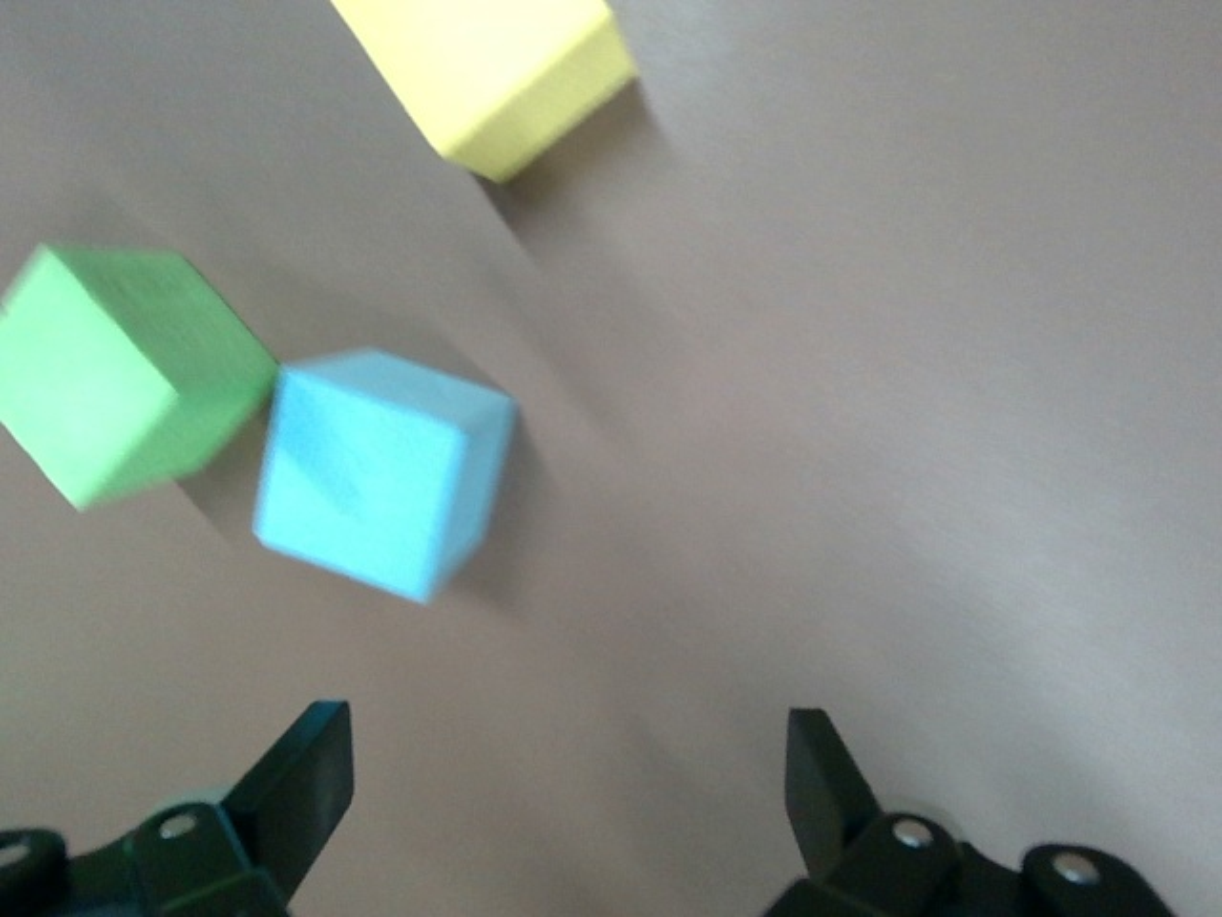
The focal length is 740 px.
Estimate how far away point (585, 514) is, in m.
0.287
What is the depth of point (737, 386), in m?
0.267
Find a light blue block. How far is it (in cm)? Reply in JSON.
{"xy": [380, 470], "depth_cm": 22.6}
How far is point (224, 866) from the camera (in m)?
0.094
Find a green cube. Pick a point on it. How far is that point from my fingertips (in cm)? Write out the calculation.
Where the fingertips would meet: at (570, 746), depth: about 16.4 cm
Green cube: at (125, 373), depth: about 23.2 cm
Ahead = object depth - fingertip depth = 23.2 - 16.4 = 6.8 cm
Right of the fingertips: about -14.5 cm
Down from the fingertips: about -9.2 cm
Straight-line distance = sqrt(ahead^2 + right^2 + down^2) = sqrt(6.8^2 + (-14.5)^2 + (-9.2)^2) = 18.5 cm
